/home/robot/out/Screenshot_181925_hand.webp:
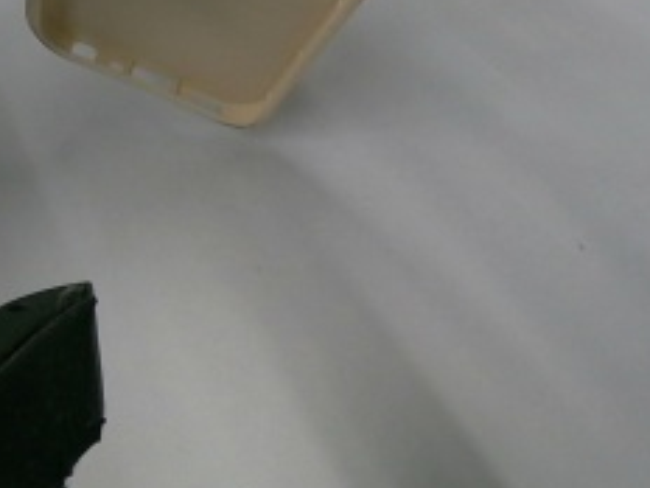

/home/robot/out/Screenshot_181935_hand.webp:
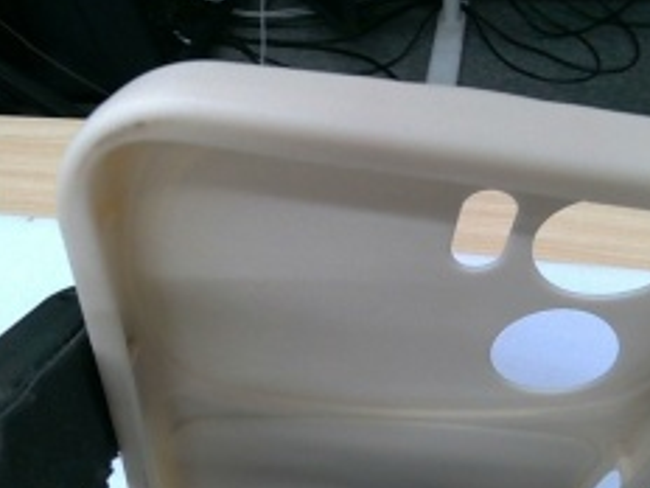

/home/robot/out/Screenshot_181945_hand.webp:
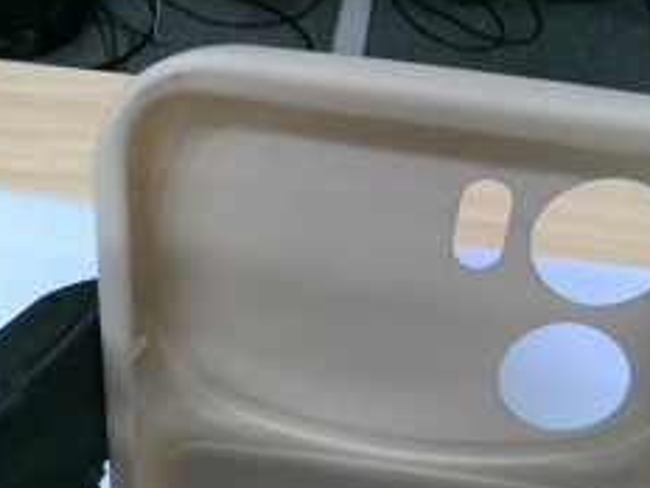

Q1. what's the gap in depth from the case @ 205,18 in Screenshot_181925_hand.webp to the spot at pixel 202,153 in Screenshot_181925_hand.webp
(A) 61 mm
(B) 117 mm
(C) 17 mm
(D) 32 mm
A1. A

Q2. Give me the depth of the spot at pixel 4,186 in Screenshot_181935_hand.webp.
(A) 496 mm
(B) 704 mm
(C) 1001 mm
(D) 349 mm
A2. D

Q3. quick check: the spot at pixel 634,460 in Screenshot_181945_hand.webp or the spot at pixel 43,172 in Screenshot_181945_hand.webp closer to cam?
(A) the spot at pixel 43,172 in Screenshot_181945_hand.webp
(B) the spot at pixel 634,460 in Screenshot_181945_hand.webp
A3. B

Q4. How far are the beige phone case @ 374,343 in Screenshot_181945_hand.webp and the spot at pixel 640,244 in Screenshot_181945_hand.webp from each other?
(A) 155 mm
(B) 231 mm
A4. B

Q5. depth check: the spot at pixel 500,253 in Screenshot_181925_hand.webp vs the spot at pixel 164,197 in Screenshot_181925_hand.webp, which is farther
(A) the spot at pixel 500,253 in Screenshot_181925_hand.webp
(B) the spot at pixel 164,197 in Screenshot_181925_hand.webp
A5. B

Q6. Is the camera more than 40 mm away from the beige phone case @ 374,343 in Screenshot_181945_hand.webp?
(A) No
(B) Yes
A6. B

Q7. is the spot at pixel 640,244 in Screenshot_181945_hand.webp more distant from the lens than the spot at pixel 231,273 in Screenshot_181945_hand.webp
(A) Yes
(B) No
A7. A

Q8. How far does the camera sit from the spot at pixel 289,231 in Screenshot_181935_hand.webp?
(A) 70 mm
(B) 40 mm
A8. A

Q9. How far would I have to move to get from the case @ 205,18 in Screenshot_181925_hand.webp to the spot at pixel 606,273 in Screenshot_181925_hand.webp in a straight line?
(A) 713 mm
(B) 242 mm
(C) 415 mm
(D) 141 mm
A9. D

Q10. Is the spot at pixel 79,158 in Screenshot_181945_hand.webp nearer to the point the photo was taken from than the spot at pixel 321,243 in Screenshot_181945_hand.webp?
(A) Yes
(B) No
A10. B

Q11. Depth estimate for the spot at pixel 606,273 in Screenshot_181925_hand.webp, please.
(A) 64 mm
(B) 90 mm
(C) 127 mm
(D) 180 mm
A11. D

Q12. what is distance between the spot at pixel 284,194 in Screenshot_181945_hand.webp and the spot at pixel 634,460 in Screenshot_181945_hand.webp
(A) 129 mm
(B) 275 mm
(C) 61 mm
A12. C

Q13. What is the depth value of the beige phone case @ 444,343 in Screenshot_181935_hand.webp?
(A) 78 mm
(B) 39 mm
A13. A

